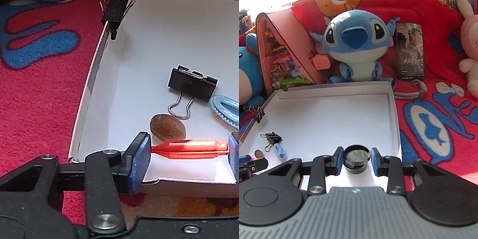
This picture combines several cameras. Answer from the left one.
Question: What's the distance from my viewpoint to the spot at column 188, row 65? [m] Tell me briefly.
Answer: The camera is 0.224 m from the spot at column 188, row 65.

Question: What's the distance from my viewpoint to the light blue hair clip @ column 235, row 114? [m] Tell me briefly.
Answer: The camera is 0.184 m from the light blue hair clip @ column 235, row 114.

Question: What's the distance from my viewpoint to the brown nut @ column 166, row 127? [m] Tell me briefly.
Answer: The camera is 0.179 m from the brown nut @ column 166, row 127.

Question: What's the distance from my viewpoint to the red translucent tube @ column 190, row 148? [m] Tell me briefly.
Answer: The camera is 0.152 m from the red translucent tube @ column 190, row 148.

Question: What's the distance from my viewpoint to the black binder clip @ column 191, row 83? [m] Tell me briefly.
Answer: The camera is 0.197 m from the black binder clip @ column 191, row 83.

